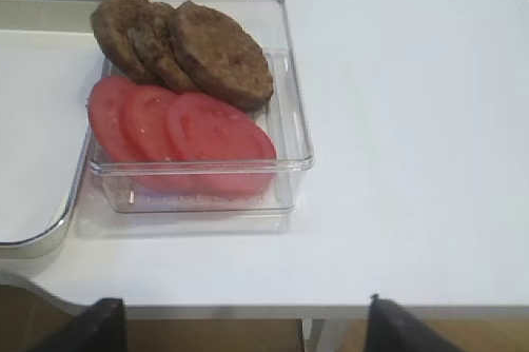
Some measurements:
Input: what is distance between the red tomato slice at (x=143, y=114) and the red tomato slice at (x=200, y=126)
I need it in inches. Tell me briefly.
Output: Just about 1.5 in.
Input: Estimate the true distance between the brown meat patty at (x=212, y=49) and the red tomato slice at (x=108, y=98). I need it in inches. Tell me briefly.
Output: That's roughly 3.8 in.
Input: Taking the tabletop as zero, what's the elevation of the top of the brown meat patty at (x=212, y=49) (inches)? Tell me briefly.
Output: Its top is 2.4 in up.
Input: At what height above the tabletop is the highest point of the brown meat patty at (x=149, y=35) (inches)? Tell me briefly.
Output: Its top is 2.5 in up.
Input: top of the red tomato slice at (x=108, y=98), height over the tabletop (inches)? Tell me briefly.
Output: It reaches 2.3 in.
